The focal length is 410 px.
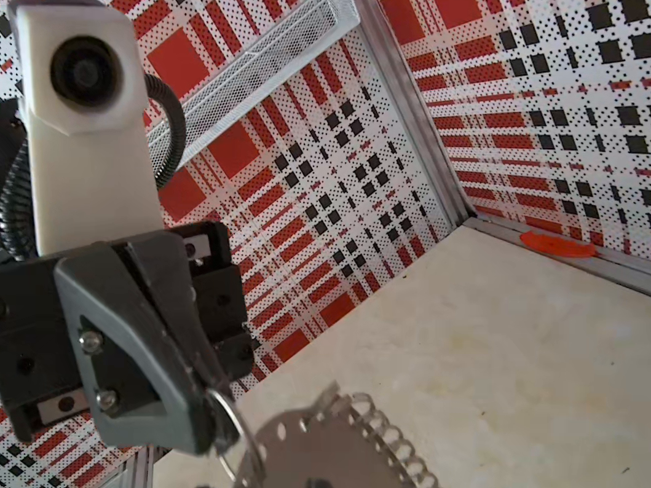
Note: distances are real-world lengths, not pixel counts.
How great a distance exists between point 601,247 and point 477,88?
0.26 meters

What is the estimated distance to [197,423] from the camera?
9.2 cm

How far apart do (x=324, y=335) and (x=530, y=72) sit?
0.46 meters

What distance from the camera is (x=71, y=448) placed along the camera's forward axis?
2.349 ft

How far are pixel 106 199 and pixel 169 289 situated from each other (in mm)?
49

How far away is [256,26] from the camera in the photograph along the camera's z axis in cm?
66.5

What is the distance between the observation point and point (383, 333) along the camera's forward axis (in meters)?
0.68

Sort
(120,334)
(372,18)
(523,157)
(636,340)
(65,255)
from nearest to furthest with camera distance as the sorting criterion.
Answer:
(120,334), (65,255), (636,340), (523,157), (372,18)

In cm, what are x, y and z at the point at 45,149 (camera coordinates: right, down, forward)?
(-9.3, -3.0, 12.7)

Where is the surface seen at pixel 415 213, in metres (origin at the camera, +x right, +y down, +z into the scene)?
(0.166, -0.051, 0.846)

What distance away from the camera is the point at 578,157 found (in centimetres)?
57.8

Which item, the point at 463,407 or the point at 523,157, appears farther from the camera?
the point at 523,157

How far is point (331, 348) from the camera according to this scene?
2.334ft

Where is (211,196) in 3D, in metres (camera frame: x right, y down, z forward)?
(-0.199, -0.075, 0.702)

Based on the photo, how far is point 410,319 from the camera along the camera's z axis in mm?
673

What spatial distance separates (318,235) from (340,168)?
0.12 meters

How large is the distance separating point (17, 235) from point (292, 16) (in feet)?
2.00

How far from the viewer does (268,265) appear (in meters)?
0.77

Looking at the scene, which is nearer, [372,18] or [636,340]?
[636,340]

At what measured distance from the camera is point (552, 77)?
1.748 ft

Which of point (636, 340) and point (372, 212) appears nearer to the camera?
point (636, 340)

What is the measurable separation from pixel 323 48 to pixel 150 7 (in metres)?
0.27

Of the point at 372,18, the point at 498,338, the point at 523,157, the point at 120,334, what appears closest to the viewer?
the point at 120,334
